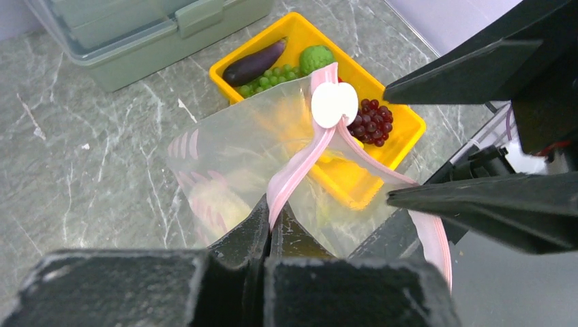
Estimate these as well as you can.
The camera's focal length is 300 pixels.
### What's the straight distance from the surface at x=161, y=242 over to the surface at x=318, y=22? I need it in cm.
Around 59.4 cm.

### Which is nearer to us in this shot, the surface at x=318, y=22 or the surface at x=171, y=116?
The surface at x=171, y=116, I think.

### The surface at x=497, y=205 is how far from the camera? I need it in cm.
Its depth is about 12.5 cm.

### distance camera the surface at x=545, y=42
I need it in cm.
The depth is 13.7 cm.

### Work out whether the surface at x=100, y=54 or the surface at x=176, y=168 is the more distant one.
The surface at x=176, y=168, I'd say.

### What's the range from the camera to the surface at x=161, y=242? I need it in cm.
I'd estimate 47.7 cm.

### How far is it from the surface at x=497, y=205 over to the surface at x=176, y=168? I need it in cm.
Approximately 49.1 cm.

